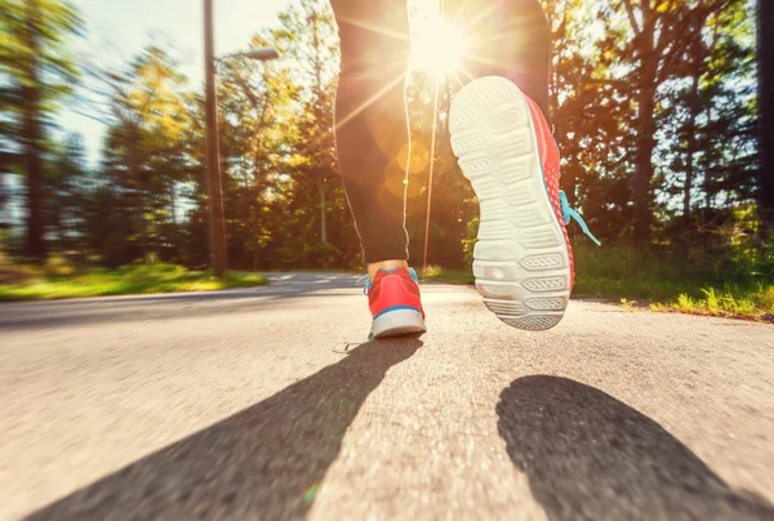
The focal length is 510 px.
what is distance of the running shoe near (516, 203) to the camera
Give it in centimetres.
Its depth is about 58.5 centimetres.

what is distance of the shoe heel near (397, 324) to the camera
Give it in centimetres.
Its depth is about 62.3 centimetres.

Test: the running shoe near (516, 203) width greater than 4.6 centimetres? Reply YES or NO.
YES

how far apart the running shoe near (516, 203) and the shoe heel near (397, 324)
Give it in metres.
~0.201 metres

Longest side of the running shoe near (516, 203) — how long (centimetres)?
Around 29.7 centimetres long.

